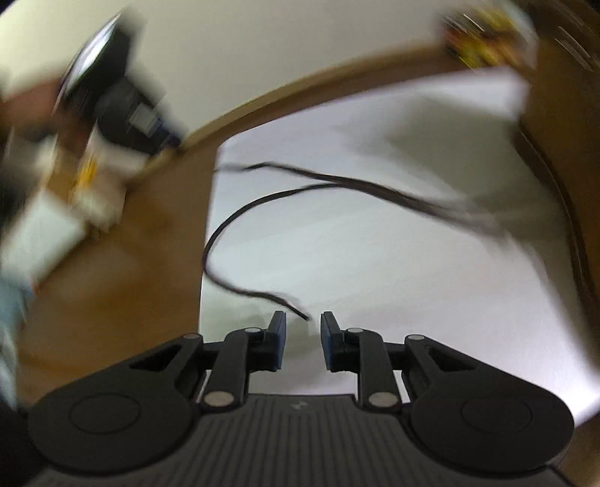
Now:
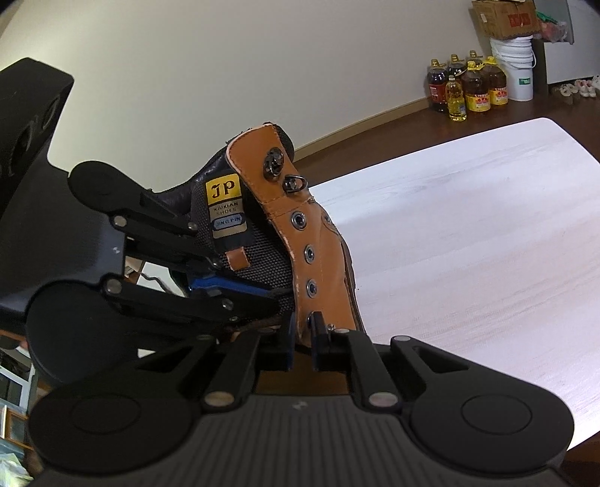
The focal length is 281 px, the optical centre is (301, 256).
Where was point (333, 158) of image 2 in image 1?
[341, 84]
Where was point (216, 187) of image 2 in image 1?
out of view
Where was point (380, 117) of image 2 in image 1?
[388, 50]
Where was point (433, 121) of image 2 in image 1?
[442, 59]
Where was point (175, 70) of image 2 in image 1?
out of view
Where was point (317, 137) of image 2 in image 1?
[321, 64]
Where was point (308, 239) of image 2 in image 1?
out of view
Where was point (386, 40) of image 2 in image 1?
out of view
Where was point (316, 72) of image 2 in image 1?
out of view
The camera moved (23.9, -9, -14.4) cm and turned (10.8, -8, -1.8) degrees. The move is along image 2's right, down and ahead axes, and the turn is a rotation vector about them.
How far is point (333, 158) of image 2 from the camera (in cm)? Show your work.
Same point in image 1: (341, 84)
Lens distortion: too large to triangulate
Estimated depth ≈ 152.5 cm
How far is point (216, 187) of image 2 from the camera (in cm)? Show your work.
Same point in image 1: out of view, so can't triangulate
Estimated depth ≈ 14.4 cm
